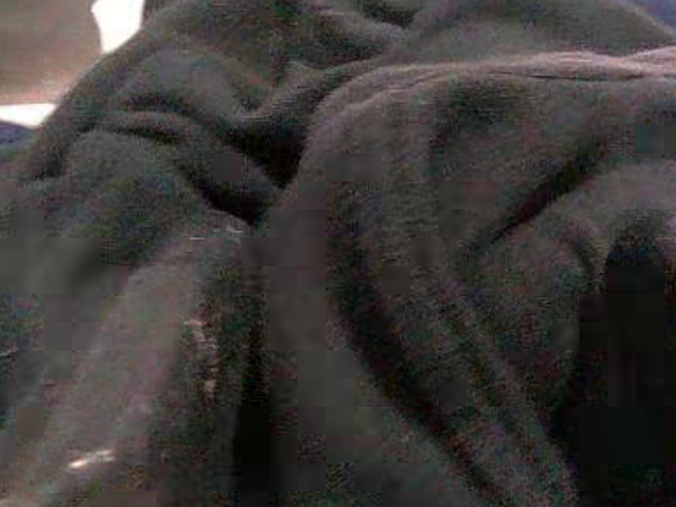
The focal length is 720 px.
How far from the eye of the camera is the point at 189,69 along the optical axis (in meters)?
0.127

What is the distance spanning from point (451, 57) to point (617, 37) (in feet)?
0.126

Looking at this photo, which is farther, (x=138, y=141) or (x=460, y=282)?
(x=138, y=141)

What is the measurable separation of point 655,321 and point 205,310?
0.055 meters

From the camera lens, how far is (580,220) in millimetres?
97

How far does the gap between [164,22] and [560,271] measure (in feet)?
0.299

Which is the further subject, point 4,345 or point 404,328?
point 4,345

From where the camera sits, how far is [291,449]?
86 millimetres

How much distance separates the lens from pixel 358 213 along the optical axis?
8.8 cm

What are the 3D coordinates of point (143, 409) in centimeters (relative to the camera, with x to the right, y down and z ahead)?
(-1.7, 1.3, 6.3)

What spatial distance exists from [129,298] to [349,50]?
0.290 feet

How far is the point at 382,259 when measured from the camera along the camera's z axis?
8.5cm

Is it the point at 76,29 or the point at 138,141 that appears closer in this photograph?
the point at 138,141

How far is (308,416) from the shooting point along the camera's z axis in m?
0.086

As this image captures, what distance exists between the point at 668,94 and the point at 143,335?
0.086 meters

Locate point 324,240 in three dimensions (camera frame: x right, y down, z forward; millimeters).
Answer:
(-2, -2, 90)

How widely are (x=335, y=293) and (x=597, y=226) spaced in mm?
39

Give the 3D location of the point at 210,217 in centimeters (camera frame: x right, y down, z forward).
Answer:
(-1.9, -0.6, 10.9)

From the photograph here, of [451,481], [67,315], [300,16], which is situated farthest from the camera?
[300,16]

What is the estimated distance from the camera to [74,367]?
0.068 m

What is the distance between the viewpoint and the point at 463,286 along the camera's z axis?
0.287 feet

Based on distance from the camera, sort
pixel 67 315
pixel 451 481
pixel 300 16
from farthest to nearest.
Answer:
pixel 300 16 > pixel 67 315 > pixel 451 481

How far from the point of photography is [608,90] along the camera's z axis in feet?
0.335
